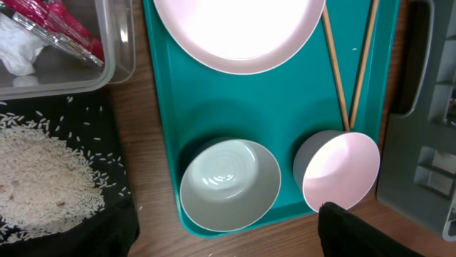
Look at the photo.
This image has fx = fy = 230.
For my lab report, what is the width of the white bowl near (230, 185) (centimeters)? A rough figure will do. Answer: 12 cm
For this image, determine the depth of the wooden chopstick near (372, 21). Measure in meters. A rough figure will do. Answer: 0.29 m
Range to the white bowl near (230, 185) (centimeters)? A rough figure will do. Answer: 32 cm
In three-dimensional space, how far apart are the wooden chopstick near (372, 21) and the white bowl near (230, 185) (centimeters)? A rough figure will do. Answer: 28 cm
